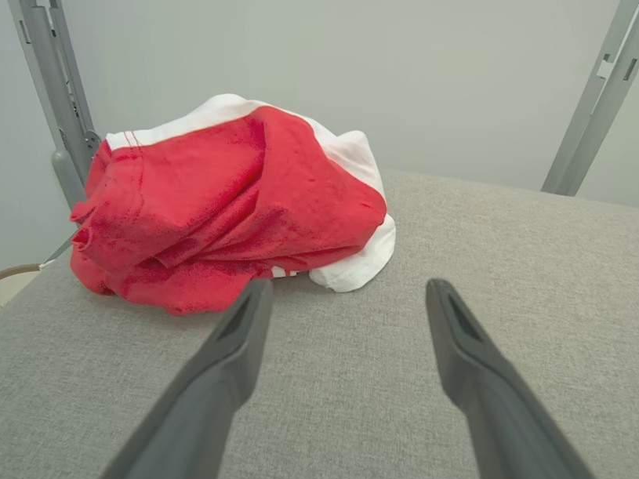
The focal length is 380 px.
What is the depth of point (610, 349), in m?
0.266
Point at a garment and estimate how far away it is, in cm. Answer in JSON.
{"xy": [234, 194], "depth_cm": 23.9}
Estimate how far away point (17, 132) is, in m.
0.613
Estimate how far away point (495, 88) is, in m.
0.682
